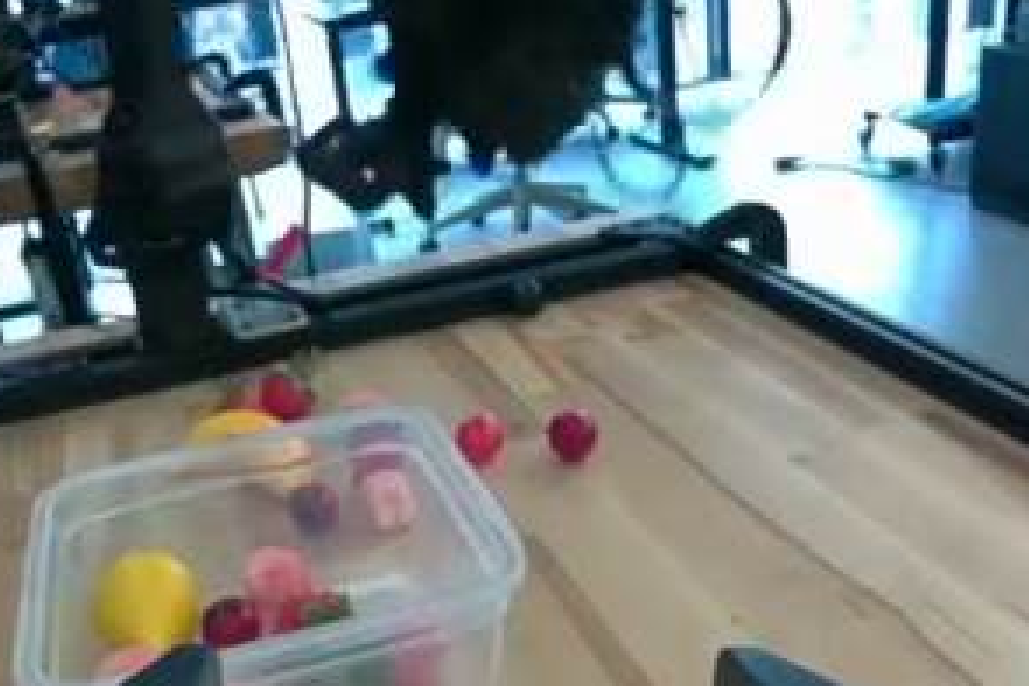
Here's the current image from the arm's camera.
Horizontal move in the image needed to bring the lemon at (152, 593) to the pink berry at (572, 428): right.
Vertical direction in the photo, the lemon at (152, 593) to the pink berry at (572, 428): up.
